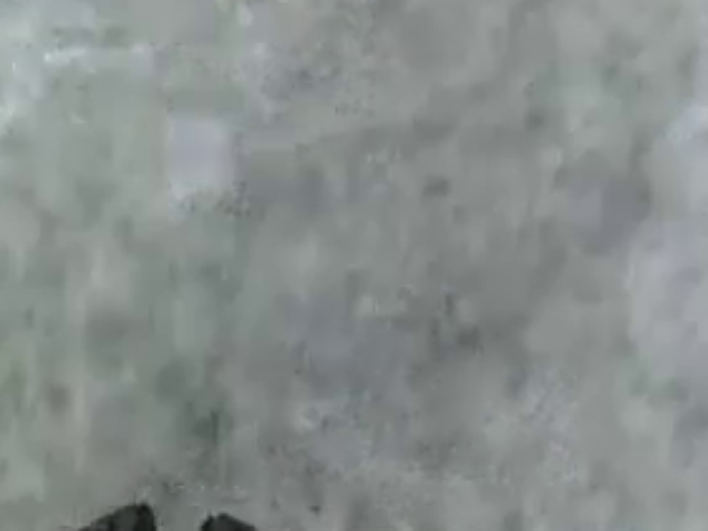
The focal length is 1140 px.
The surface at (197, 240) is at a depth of 6 in.
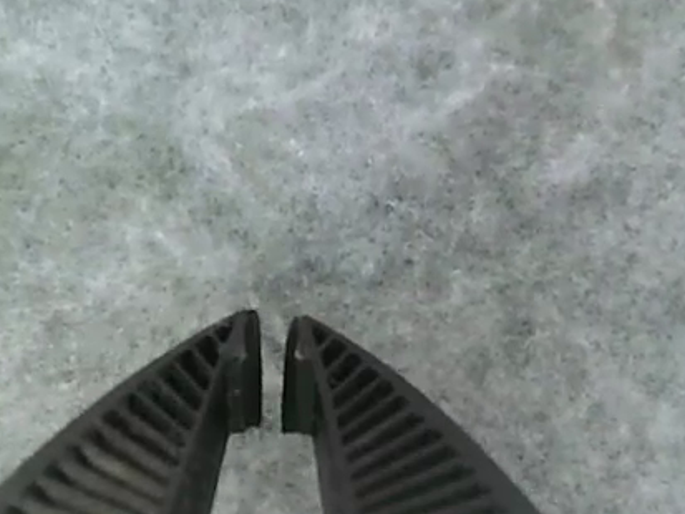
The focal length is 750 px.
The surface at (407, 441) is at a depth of 4 in.
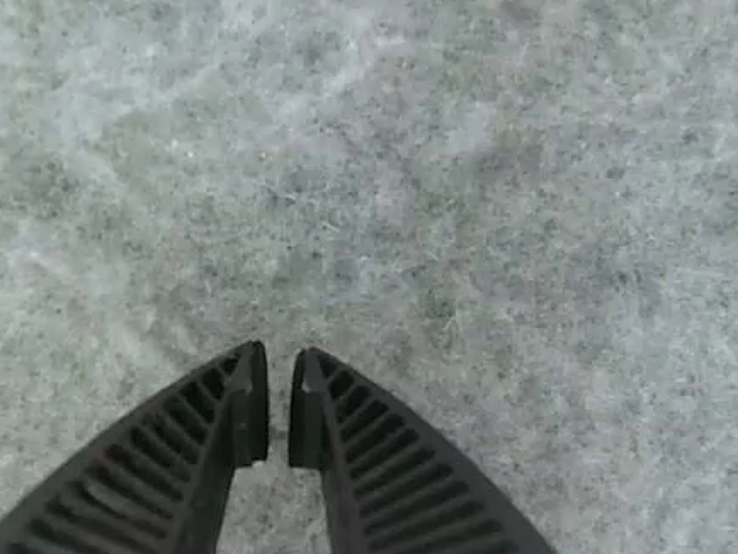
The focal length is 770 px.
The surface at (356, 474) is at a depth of 4 in.
